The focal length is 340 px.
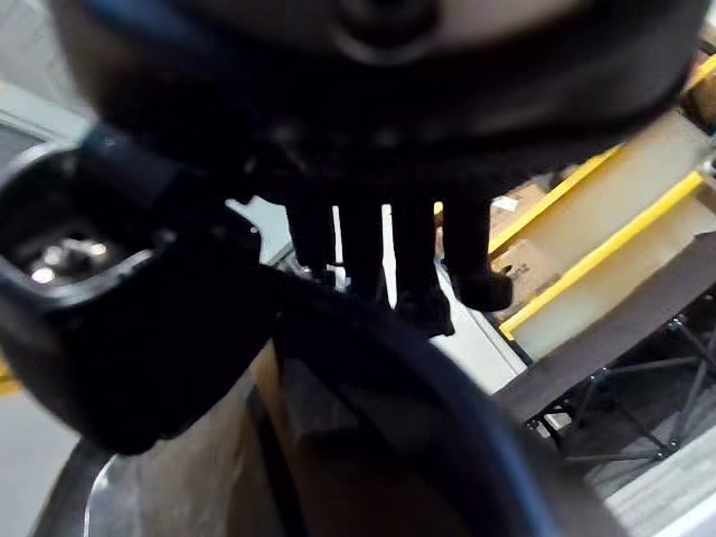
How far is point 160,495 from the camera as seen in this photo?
0.278 ft

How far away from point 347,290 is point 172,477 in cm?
6.5

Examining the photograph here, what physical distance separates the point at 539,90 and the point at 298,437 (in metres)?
0.075

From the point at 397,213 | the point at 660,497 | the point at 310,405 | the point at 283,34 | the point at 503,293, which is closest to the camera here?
the point at 283,34

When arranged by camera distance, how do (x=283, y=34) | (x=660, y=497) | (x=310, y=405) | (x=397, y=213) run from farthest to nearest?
(x=660, y=497), (x=397, y=213), (x=310, y=405), (x=283, y=34)

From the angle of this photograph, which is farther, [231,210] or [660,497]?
[660,497]

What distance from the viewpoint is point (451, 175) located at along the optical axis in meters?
0.062

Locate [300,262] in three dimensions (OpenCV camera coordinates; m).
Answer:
(-0.021, -0.005, 0.109)

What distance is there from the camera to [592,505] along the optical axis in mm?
65

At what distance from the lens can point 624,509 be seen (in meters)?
1.157

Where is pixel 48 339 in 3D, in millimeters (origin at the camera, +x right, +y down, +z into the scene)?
(-44, 9, 46)

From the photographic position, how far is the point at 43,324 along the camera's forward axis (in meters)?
0.045

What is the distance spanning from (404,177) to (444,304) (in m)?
0.061

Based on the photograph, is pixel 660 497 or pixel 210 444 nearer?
pixel 210 444

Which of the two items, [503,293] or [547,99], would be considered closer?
[547,99]

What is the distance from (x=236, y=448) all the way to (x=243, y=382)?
23 millimetres

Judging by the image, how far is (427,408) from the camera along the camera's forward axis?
2.21 inches

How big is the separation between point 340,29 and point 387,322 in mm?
46

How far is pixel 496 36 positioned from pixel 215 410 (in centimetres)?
8.6

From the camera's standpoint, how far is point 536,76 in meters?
0.046

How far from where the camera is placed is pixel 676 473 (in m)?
1.134

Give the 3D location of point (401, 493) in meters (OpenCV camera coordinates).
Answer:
(0.007, 0.040, 0.063)

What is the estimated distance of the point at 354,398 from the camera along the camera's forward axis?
63 mm
